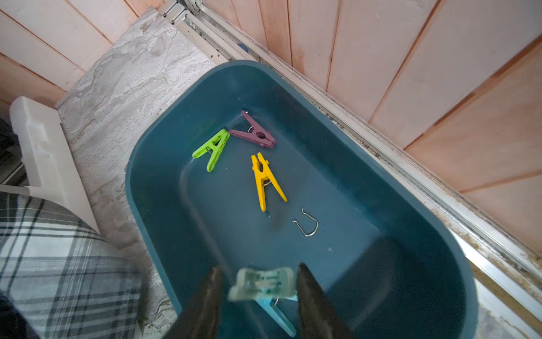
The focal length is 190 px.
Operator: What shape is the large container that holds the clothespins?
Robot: It is a rectangle with rounded corners.
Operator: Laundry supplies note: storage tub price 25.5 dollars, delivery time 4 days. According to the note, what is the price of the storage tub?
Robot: 25.5 dollars
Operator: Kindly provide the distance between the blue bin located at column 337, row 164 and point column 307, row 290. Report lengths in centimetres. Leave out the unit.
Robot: 11.1
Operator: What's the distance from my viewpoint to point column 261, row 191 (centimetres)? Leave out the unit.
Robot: 19.6
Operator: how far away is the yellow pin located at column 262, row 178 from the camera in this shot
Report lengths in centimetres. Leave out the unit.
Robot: 19.7
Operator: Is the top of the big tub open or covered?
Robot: Open
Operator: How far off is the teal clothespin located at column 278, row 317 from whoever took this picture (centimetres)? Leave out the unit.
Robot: 17.1
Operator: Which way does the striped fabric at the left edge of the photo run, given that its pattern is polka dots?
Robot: The fabric at the left isn't polka-dotted; it has a plaid pattern of crossing lines.
